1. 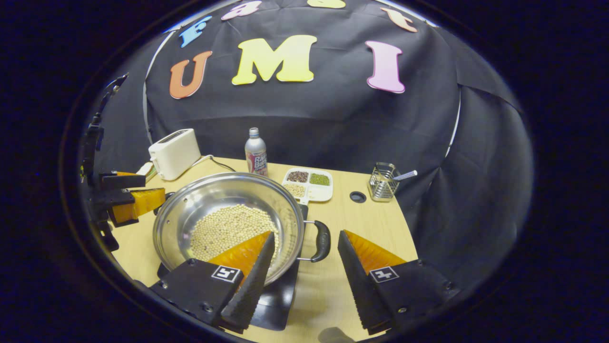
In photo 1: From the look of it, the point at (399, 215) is 0.374m from the camera.
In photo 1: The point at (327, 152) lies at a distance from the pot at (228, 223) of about 0.513m.
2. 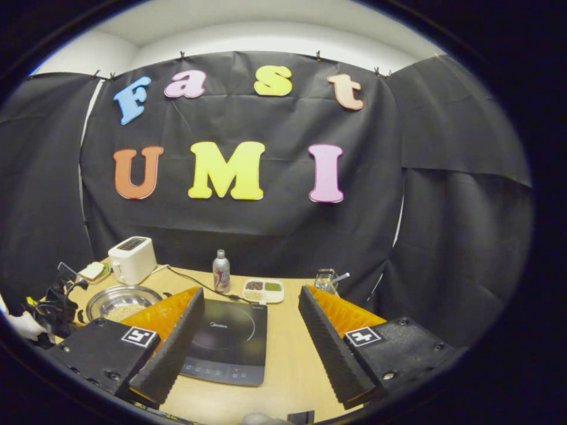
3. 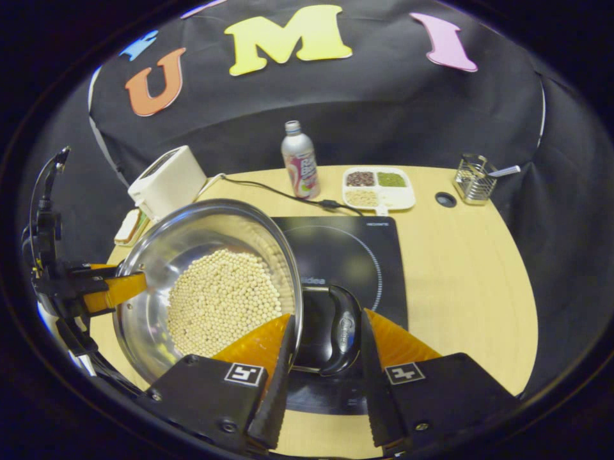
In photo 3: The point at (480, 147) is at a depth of 0.440m.
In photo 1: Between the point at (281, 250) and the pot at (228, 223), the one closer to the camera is the point at (281, 250).
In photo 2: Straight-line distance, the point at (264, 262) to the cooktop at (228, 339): 0.542m.
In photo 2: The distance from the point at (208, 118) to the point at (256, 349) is 1.063m.
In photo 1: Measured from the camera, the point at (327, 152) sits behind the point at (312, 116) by 0.088m.
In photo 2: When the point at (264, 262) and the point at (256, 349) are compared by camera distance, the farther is the point at (264, 262).
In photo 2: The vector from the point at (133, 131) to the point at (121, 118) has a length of 0.176m.
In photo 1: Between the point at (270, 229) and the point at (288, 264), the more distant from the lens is the point at (270, 229).
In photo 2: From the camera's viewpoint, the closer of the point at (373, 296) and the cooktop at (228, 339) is the cooktop at (228, 339).
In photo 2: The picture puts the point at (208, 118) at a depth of 0.787m.
